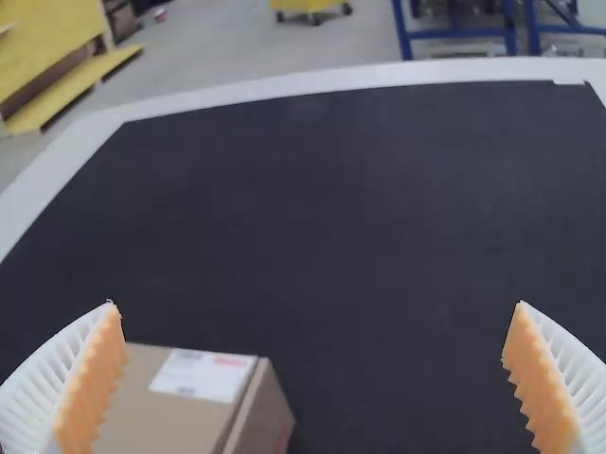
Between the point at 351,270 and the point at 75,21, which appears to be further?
the point at 75,21

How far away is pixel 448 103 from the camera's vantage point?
0.854 m

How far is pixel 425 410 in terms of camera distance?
39.8 centimetres

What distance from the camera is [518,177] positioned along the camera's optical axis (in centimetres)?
63.4

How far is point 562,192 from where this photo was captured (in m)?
0.587

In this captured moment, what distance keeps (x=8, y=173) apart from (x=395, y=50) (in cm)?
339.7

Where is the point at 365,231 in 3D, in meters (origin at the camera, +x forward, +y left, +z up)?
(0.613, -0.064, 0.008)

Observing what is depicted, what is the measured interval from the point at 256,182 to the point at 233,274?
8.20 inches

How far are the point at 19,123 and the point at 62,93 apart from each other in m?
0.637

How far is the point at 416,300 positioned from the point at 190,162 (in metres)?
0.524

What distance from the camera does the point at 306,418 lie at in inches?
16.49

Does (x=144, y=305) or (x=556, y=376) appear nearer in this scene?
(x=556, y=376)

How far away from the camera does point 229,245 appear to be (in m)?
0.650

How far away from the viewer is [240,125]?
0.966 m

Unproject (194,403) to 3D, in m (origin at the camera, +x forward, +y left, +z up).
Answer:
(0.329, 0.078, -0.111)

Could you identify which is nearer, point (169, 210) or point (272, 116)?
point (169, 210)

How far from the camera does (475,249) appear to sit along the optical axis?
0.544 metres

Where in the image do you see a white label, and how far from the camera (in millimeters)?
(204, 375), 348 millimeters
